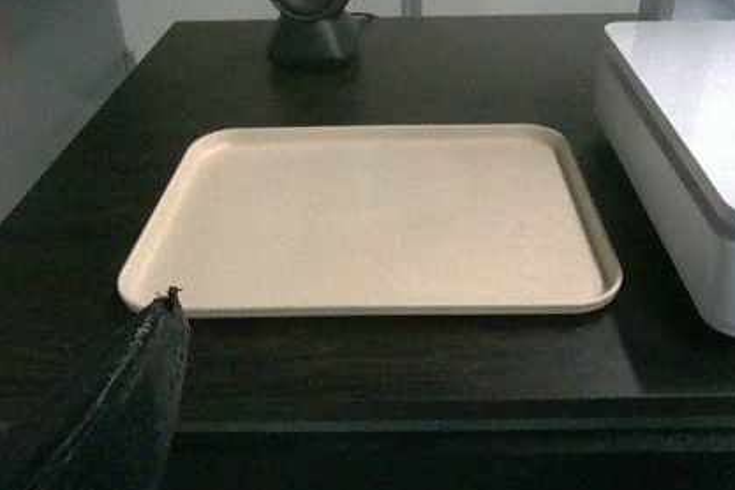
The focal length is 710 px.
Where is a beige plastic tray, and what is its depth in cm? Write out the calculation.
Pixel: (319, 219)
Edges: (148, 223), (597, 218)
Span in the image = sqrt((597 - 148)^2 + (223 - 218)^2) = 449 px
Actual span: about 30.5 cm
Distance from the camera = focal length * actual span / span in the image = 710 * 30.5 / 449 = 48.2 cm
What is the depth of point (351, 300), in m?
0.42
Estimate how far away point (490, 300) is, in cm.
41.8
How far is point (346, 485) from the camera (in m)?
0.37
